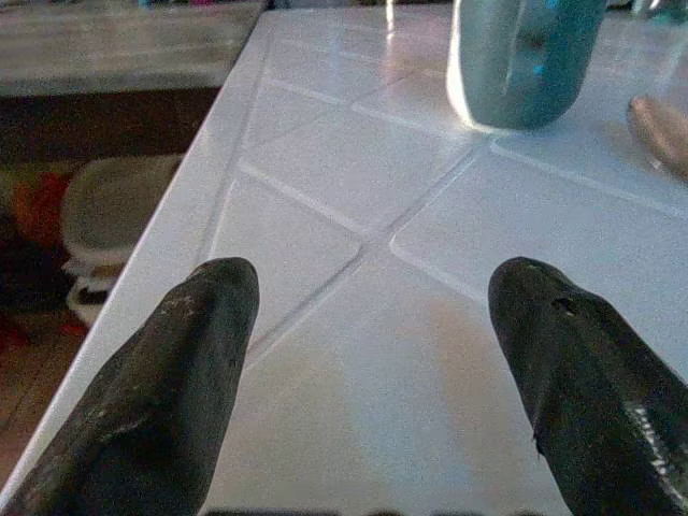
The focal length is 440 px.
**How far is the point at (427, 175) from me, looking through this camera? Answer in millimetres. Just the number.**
221

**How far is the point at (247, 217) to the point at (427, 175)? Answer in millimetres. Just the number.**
92

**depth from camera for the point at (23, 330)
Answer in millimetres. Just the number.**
948

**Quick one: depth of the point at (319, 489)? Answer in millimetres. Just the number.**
101

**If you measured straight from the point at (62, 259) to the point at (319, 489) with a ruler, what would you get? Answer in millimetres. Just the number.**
1024

